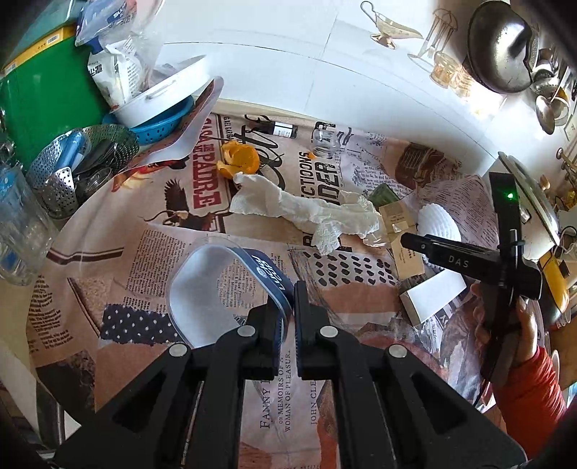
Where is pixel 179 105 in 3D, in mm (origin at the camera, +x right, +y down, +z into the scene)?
(-177, -208, 286)

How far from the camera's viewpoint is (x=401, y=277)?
276 millimetres

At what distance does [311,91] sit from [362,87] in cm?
9.7

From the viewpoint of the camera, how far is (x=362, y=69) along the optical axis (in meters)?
0.305

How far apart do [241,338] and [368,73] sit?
43.6cm

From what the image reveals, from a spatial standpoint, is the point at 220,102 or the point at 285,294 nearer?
the point at 285,294

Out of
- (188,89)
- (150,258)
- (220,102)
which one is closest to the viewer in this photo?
(150,258)

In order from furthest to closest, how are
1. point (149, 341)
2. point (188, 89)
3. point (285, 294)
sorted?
point (188, 89) > point (149, 341) > point (285, 294)

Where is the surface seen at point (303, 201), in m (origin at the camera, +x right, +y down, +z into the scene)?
(0.017, -0.036, 0.257)

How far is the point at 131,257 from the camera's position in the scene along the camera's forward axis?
20.4 cm

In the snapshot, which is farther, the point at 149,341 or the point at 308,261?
the point at 308,261

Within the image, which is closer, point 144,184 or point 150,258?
point 150,258

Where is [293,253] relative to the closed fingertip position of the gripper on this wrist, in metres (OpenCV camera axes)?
(0.006, -0.011, 0.130)

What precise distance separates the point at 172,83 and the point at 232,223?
21.3 cm

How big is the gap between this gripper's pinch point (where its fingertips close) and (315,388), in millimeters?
127

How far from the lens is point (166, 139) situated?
0.951 feet

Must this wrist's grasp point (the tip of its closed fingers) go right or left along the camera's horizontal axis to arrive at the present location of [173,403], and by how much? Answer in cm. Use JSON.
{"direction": "left", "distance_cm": 3.0}

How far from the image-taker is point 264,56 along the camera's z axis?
0.982 ft

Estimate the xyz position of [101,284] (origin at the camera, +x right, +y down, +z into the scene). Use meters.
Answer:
(-0.205, 0.056, 0.174)

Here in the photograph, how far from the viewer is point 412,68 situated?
0.917ft

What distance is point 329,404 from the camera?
0.168 m

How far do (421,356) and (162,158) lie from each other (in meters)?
0.428

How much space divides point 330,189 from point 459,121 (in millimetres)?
363

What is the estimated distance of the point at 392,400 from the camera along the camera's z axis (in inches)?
1.82

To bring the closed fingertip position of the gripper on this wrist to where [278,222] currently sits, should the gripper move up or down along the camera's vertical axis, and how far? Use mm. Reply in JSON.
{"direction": "up", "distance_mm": 48}

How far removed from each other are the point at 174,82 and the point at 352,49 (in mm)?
295

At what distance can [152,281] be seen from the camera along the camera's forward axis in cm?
19.8
